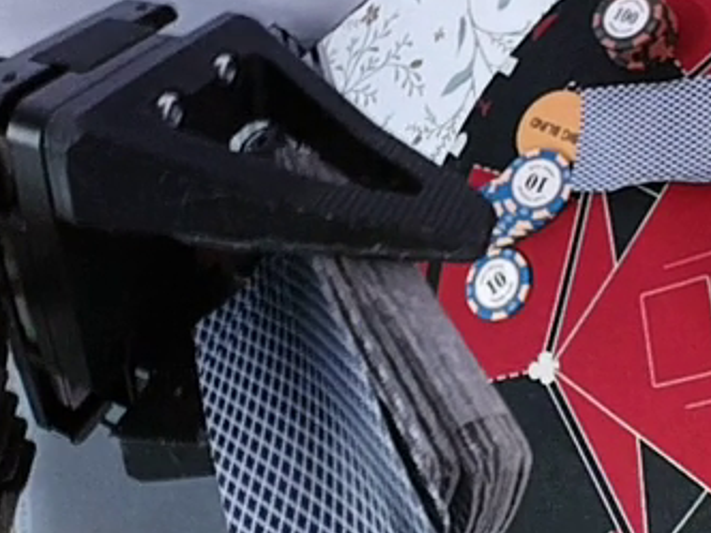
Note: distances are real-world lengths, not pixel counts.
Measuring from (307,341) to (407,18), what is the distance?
0.421 m

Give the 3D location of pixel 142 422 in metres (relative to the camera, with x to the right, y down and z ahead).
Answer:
(-0.051, 0.038, 0.167)

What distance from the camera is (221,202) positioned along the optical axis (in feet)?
0.410

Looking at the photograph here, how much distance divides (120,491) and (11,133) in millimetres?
529

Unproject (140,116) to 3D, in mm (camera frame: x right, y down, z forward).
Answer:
(-38, -26, 124)

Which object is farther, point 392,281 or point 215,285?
point 215,285

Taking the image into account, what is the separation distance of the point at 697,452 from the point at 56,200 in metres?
0.278

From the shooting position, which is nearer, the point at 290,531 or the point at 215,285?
the point at 290,531

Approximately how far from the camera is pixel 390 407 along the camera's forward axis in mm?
110

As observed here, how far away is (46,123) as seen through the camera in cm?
11.8

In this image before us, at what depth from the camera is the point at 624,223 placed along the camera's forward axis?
1.139 feet

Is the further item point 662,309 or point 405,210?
point 662,309

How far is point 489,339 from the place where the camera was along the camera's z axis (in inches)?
15.09

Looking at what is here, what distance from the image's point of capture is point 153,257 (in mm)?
168

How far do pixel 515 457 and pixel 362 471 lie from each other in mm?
26

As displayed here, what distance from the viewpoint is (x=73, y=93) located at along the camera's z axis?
124mm

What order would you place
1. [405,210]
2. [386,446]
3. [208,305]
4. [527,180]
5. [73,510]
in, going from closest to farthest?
[386,446], [405,210], [208,305], [527,180], [73,510]

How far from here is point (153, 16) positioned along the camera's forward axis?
0.521 feet

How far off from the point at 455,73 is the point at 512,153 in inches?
3.33

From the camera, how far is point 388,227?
129mm

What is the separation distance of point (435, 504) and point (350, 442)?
0.023 metres

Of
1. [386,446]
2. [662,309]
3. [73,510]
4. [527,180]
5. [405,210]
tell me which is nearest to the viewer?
[386,446]

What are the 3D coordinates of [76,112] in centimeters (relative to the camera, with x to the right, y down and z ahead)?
(-4.8, -2.6, 11.8)
